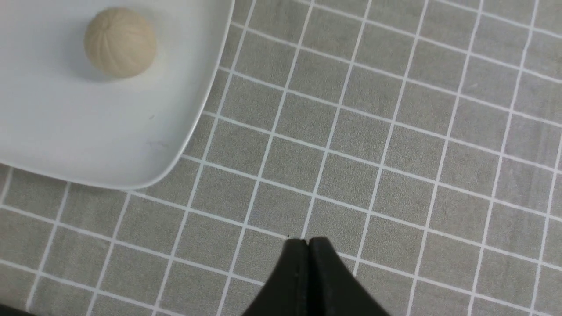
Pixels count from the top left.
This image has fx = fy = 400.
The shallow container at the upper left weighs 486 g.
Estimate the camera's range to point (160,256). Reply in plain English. I'd say 0.318m.
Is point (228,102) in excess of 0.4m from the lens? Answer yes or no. no
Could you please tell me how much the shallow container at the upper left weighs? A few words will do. 486 g
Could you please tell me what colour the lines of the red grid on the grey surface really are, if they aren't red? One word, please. White
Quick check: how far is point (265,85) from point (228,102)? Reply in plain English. Looks like 0.035m.
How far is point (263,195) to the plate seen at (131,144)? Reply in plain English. My estimate is 0.114m.
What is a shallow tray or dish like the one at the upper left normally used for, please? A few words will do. Holding or serving things
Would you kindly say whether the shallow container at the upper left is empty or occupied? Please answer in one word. Occupied
